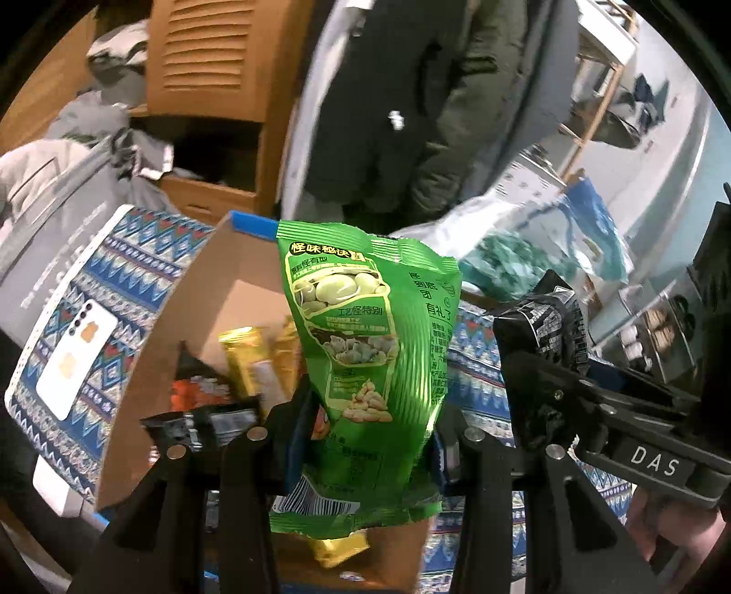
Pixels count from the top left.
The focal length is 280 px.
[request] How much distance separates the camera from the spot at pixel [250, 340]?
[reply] Its depth is about 23.4 centimeters.
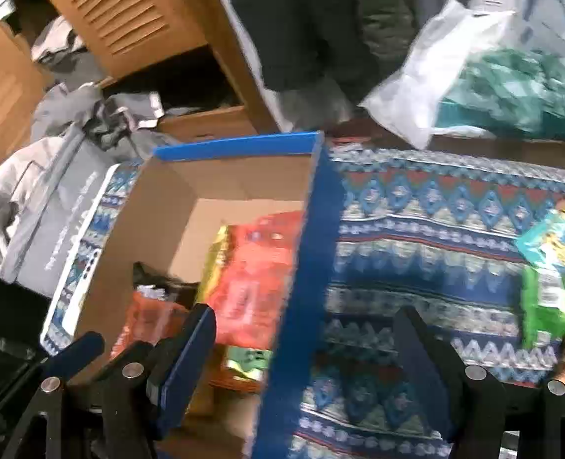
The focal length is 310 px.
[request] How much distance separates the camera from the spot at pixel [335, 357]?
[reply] Its depth is about 26.7 centimeters.
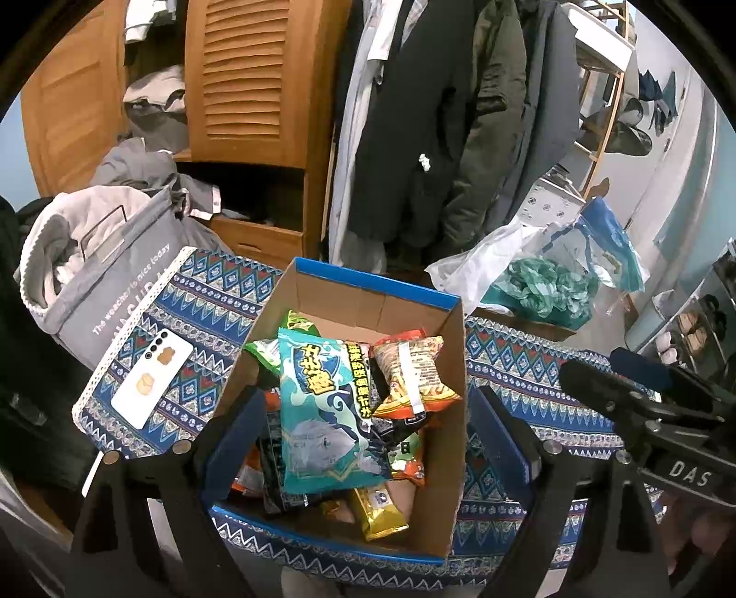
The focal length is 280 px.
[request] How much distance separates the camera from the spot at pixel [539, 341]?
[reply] Its depth is about 45.2 centimeters.
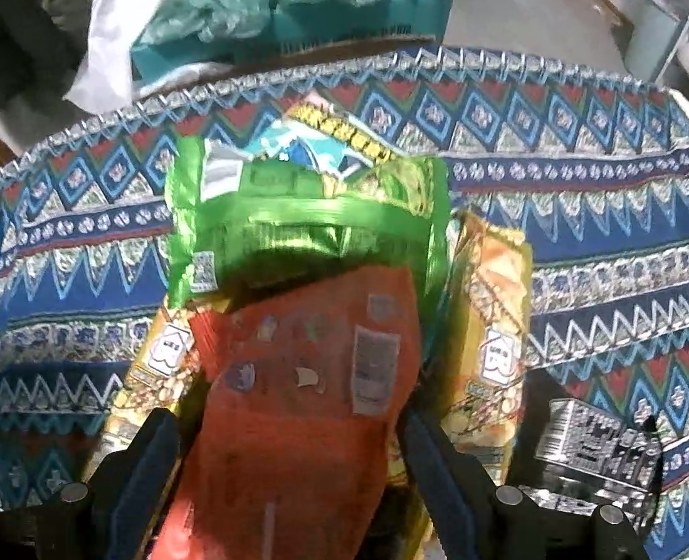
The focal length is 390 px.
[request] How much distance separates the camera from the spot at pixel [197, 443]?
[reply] Its depth is about 12.8 centimeters.
